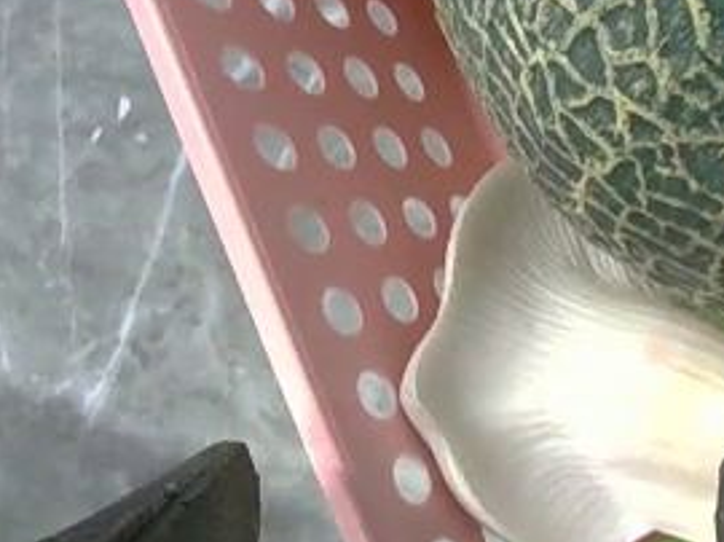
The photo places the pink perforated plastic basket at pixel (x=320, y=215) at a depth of 0.18m.
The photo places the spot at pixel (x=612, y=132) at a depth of 0.10m.
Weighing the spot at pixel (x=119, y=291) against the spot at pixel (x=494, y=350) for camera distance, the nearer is the spot at pixel (x=494, y=350).
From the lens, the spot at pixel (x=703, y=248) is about 0.11m away.
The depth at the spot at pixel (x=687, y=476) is 0.17m.
